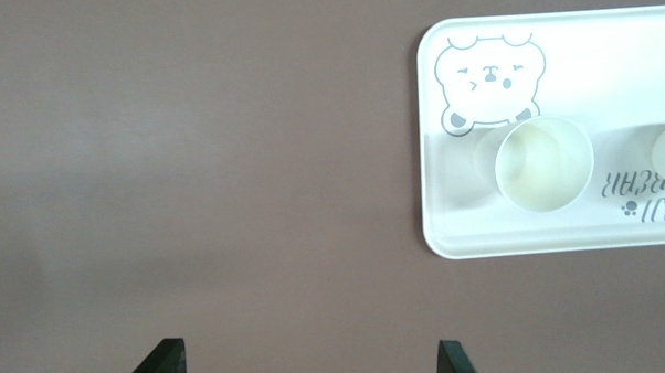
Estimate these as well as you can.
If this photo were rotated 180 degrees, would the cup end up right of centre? No.
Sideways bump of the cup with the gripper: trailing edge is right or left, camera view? Left.
